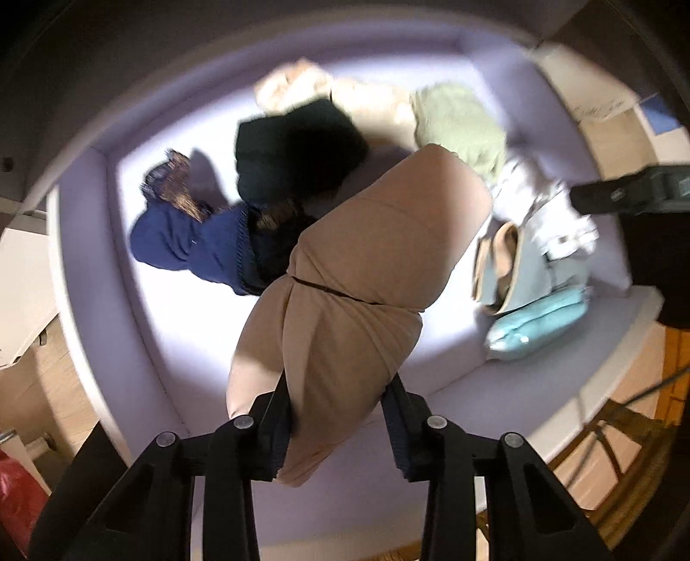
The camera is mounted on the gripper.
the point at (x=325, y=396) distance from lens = 0.084 m.
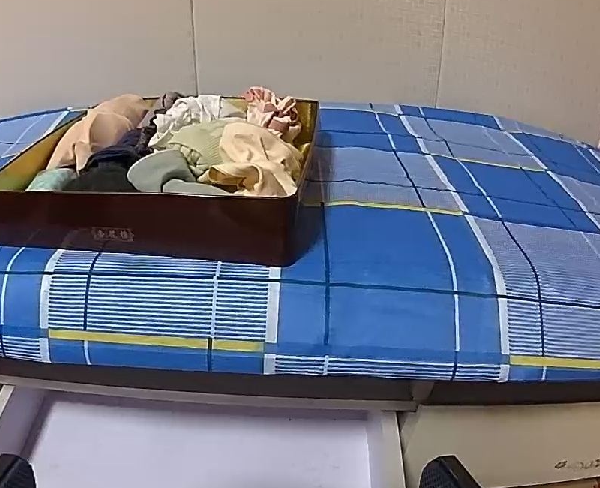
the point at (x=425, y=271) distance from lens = 0.322 m.
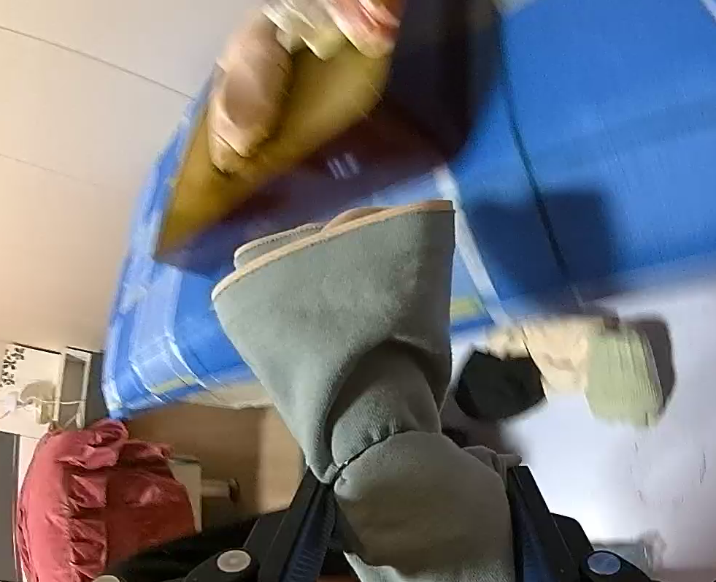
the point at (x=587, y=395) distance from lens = 0.321 m.
